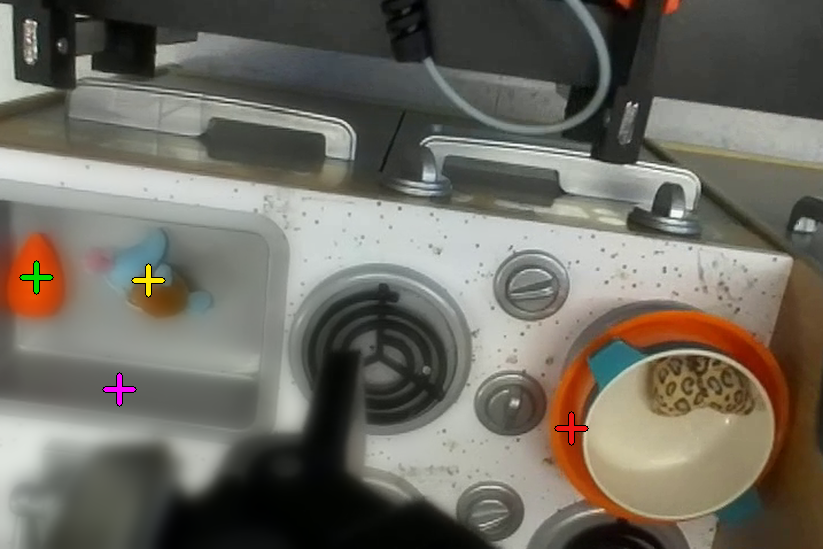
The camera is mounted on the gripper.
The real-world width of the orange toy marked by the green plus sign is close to 4.2 cm.
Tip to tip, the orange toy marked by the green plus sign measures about 6.9 cm.
